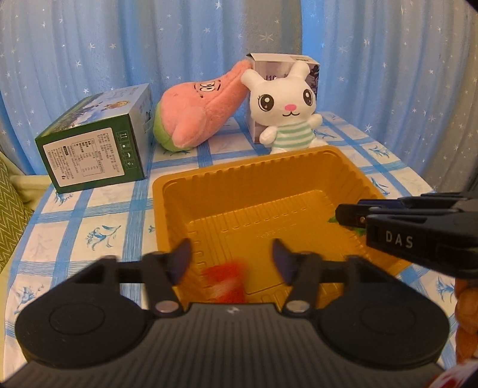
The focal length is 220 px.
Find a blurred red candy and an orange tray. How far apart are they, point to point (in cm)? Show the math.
Blurred red candy: pixel (226, 282), depth ≈ 22.8 cm
Orange tray: pixel (239, 170), depth ≈ 28.4 cm
Gap across the image ≈ 12.6 cm
Depth gap = 28.4 - 22.8 = 5.6 cm
Total distance = √(gap across the image² + depth gap²) = √(12.6² + 5.6²) = 13.8 cm
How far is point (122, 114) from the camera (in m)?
0.303
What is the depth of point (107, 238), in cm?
27.6
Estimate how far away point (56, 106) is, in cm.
63.7
